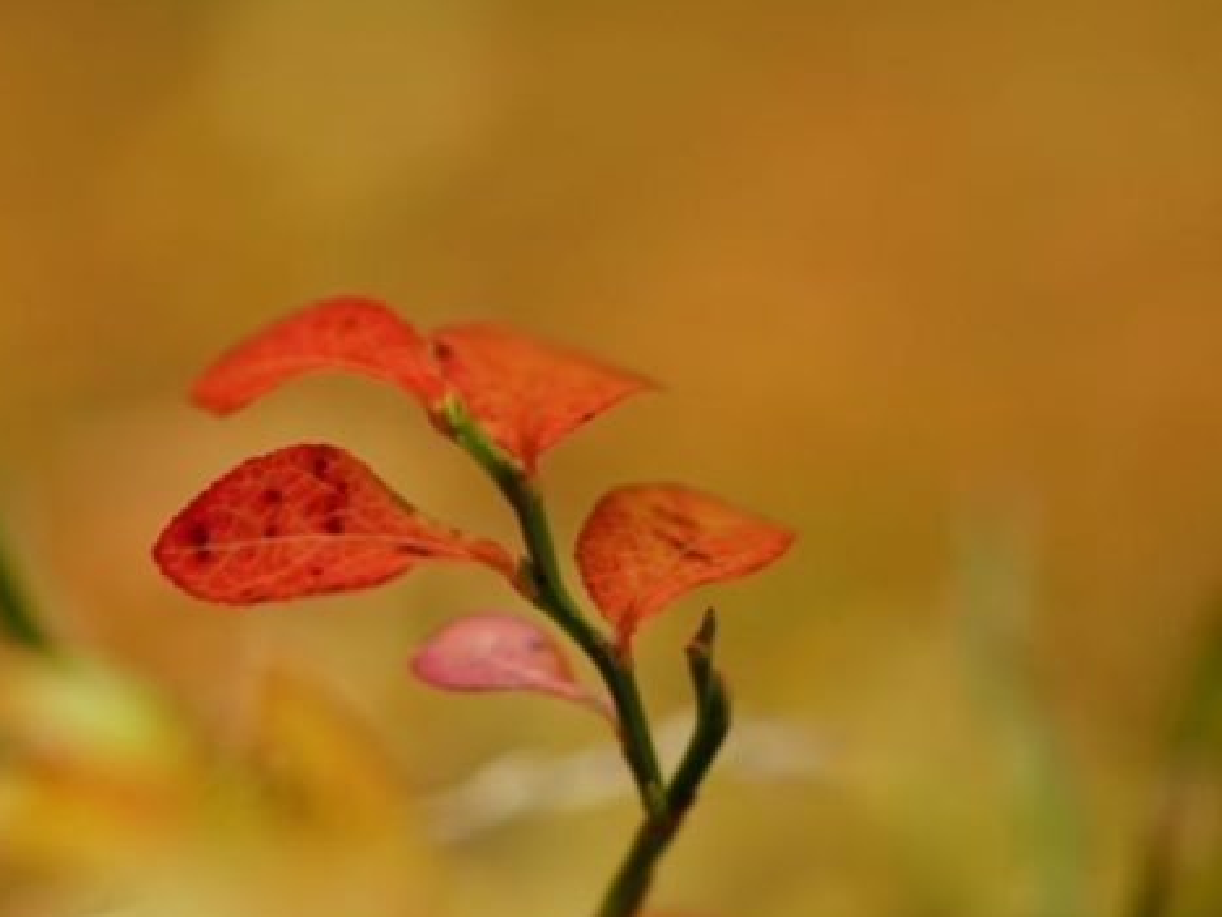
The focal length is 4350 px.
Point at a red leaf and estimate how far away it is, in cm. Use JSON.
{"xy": [304, 531], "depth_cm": 24.7}
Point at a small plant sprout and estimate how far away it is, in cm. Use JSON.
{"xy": [484, 651], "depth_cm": 25.8}
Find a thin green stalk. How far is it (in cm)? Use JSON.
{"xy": [633, 745], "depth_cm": 24.2}
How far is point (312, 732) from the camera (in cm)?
34.5
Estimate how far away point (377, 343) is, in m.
0.252
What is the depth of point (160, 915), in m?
0.329
